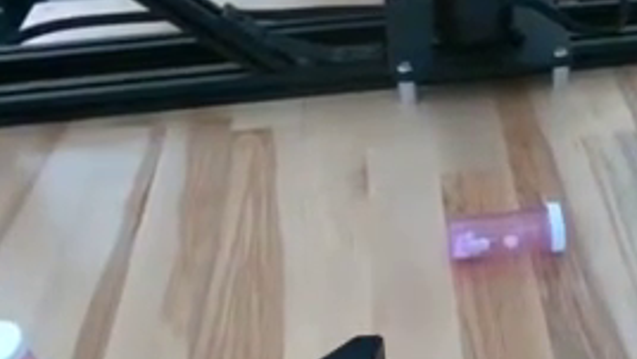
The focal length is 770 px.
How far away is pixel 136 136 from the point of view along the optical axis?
0.548 metres

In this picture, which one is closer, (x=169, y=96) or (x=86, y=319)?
(x=86, y=319)

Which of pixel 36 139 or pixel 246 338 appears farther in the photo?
pixel 36 139

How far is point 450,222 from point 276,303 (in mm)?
101

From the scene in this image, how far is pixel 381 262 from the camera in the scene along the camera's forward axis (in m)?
0.420

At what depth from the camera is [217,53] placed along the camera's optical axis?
572mm

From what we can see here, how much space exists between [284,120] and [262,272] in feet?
0.457

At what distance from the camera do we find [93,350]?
0.410m

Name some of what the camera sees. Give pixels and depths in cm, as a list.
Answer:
- pink bottle (509, 236): 40.1 cm

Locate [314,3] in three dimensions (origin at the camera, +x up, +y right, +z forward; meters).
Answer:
(0.141, 0.000, 0.646)

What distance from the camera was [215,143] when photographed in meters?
0.527

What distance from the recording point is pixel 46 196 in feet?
1.684

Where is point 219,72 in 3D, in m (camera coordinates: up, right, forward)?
(0.072, -0.064, 0.561)

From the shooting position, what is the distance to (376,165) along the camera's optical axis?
48.3cm

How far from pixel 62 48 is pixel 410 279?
32.9 centimetres

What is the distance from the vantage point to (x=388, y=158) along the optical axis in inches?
19.19

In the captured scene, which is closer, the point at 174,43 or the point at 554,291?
the point at 554,291

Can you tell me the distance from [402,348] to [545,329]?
71 millimetres
